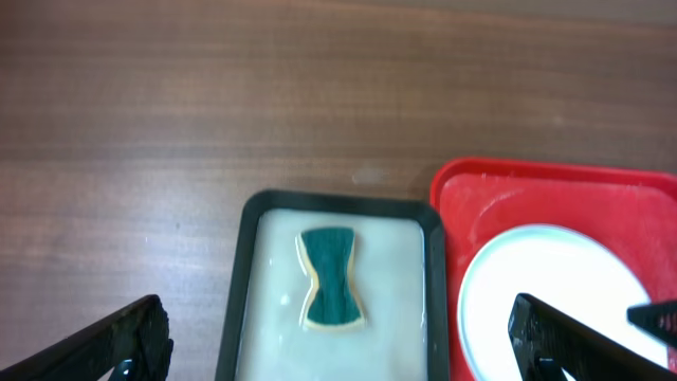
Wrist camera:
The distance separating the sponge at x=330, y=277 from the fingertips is 22 centimeters.
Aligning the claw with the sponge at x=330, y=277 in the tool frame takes 1 centimeter to the left and 13 centimeters down.
